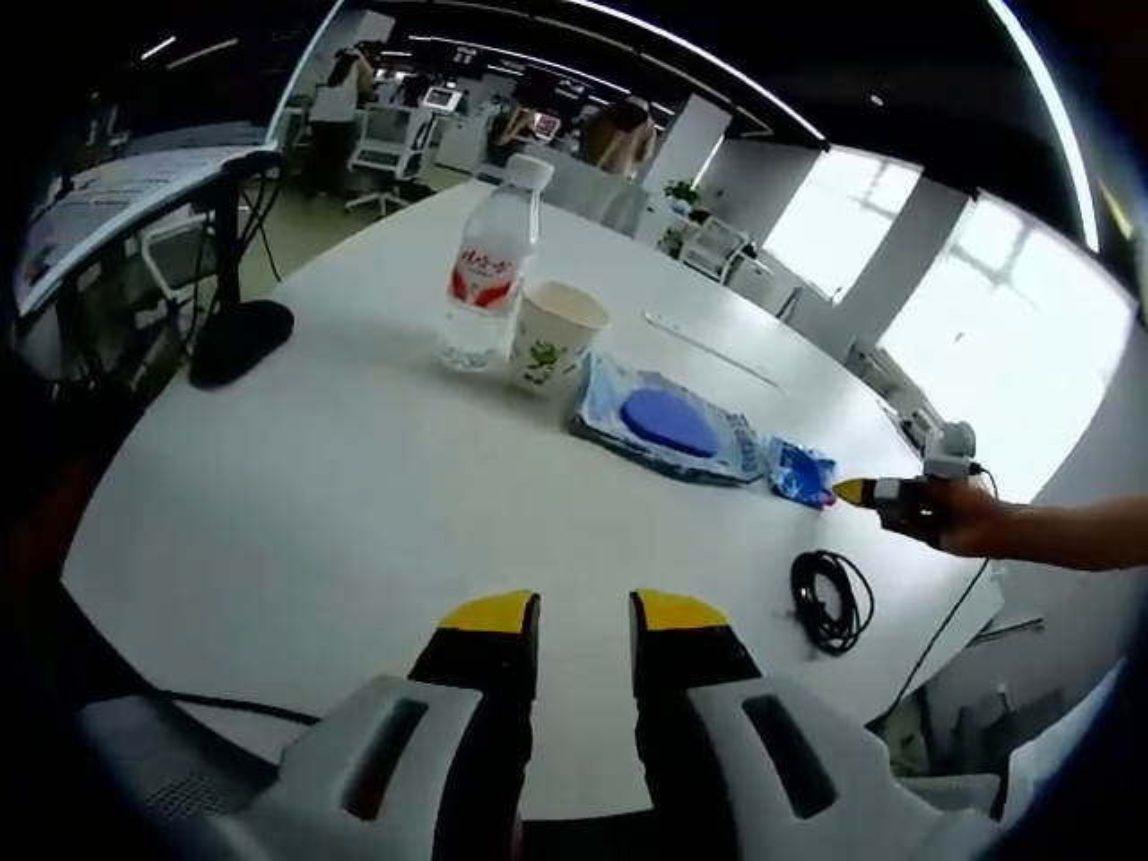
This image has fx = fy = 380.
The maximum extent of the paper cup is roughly 95 mm.
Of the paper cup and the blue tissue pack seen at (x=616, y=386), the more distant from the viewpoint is the blue tissue pack.
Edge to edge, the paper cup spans 58 mm.
